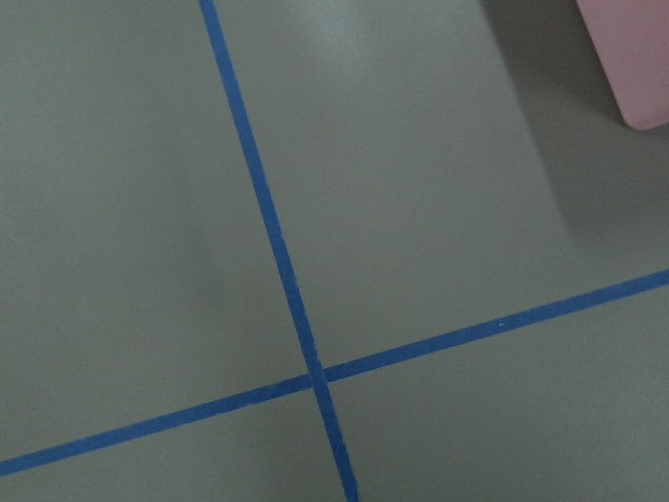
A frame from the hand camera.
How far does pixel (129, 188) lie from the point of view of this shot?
342 mm

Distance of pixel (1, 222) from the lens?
343 mm

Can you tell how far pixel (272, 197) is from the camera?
339 mm

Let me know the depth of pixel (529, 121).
336 mm

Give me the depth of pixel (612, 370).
327 mm

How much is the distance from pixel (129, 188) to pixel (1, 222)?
95 mm

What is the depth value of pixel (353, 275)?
335 mm

